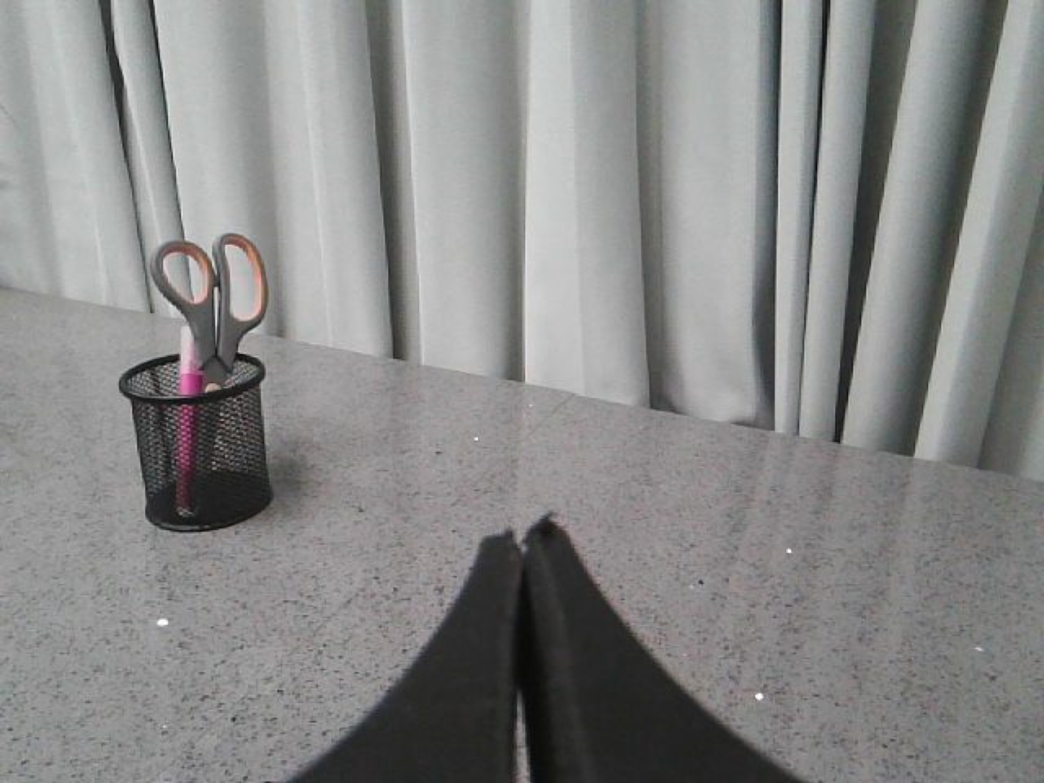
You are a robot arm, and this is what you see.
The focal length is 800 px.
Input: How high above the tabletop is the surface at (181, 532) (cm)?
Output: ~0.0 cm
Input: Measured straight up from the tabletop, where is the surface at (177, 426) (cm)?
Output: ~7.3 cm
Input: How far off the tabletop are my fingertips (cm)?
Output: ~21.7 cm
